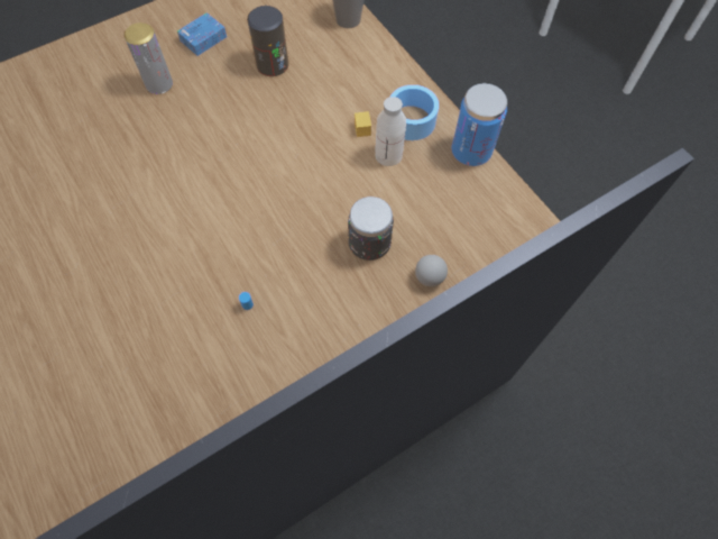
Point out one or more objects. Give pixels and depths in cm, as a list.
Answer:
- jar [370,228]: 94.0 cm
- block [362,124]: 111.5 cm
- can [268,40]: 111.7 cm
- box [202,34]: 121.6 cm

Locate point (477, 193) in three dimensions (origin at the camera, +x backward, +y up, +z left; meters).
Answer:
(-1.083, 0.136, -0.213)

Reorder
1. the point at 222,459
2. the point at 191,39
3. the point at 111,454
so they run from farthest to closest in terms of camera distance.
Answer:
1. the point at 191,39
2. the point at 111,454
3. the point at 222,459

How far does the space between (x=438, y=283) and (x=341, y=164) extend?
0.992 feet

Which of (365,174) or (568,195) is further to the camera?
(568,195)

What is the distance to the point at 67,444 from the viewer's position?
0.885m

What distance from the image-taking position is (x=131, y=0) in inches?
90.73

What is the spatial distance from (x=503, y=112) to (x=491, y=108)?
0.074 ft

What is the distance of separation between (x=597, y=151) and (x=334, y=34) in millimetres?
1129

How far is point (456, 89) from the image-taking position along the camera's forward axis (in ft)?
6.945

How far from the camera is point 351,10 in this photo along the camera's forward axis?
47.87 inches

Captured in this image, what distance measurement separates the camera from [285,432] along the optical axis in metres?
0.694

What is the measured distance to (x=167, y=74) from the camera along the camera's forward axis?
1157 mm

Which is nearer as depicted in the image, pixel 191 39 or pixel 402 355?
pixel 402 355

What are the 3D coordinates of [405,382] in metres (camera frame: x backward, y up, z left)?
(-0.855, -0.160, -0.066)

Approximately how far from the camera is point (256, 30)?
1099 millimetres

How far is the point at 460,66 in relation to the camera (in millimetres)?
2164

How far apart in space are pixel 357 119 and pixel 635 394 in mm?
1107
